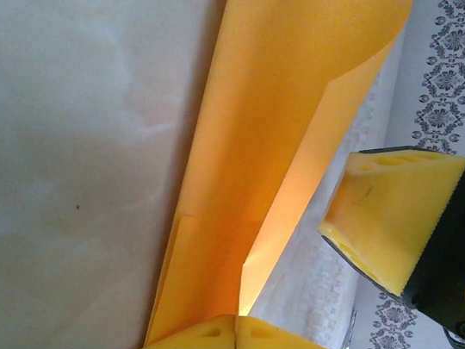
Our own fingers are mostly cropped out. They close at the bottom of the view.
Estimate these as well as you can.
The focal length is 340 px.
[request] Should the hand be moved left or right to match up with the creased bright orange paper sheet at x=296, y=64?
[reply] Looks like right.
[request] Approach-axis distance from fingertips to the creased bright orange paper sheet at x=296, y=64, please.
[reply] Something like 1.2 cm.
